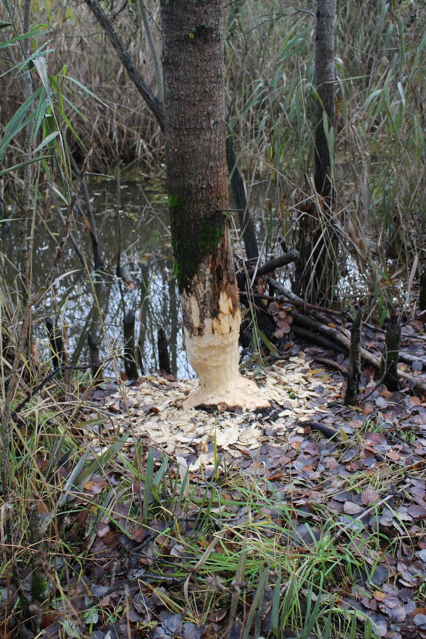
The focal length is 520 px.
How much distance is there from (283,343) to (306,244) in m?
0.74

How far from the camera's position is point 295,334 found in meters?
3.80

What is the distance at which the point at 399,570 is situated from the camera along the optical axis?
1.88m

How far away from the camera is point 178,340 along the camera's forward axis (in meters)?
4.66

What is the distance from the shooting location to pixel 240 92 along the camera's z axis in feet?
22.1

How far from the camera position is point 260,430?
270 centimetres

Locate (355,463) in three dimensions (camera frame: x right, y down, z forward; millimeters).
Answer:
(649, 657, 2377)

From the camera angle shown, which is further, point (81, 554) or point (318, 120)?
point (318, 120)

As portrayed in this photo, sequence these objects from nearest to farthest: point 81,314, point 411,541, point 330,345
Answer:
point 411,541 → point 330,345 → point 81,314

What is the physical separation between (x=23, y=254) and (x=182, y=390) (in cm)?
133

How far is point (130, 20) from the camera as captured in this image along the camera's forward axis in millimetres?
4711

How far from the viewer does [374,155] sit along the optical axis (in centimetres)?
485

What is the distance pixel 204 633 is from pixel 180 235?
1673 millimetres

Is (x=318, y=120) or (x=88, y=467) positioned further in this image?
(x=318, y=120)

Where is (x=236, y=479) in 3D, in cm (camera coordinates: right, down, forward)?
(10, 71, 232)

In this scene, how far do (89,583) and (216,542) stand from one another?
19.3 inches

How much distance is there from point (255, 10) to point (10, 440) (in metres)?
6.09

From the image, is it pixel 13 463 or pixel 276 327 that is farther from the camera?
pixel 276 327

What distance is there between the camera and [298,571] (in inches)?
71.7

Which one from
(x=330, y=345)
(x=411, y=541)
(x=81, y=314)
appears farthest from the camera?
(x=81, y=314)

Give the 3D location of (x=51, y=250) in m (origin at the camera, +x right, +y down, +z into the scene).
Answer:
(-1.89, -0.81, 6.13)

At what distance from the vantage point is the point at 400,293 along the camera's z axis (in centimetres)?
363

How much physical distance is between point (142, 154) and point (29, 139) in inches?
252
